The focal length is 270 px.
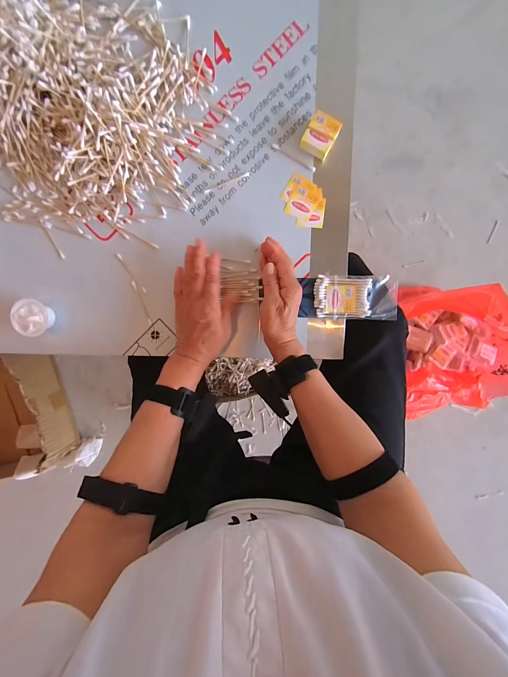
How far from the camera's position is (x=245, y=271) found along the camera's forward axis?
1.350 feet

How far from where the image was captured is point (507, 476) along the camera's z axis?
0.946 meters

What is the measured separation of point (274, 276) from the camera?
35.5cm

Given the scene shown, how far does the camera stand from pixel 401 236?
2.770 feet

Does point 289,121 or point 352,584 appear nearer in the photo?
point 352,584

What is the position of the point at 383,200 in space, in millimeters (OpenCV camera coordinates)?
(394, -420, 833)

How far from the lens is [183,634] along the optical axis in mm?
161

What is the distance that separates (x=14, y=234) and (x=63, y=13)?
30.2cm

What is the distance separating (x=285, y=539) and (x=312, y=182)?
433 millimetres

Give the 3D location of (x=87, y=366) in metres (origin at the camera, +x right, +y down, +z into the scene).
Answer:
(-0.537, 0.089, 0.882)

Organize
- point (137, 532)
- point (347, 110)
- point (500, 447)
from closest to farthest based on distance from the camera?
point (137, 532) → point (347, 110) → point (500, 447)

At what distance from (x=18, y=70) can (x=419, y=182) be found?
0.951 meters

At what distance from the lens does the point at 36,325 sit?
398 millimetres

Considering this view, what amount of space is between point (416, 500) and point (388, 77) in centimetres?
107.4

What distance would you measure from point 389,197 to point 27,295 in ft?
3.105

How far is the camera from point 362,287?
403 mm

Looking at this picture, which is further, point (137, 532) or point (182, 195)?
point (182, 195)

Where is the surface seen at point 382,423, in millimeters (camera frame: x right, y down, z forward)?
(185, 123, 391)

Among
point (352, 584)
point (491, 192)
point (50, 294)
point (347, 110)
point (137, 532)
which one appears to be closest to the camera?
point (352, 584)

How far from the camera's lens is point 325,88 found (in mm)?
390

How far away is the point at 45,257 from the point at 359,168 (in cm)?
85.6

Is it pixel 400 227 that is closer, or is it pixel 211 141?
pixel 211 141

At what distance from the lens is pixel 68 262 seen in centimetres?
41.8
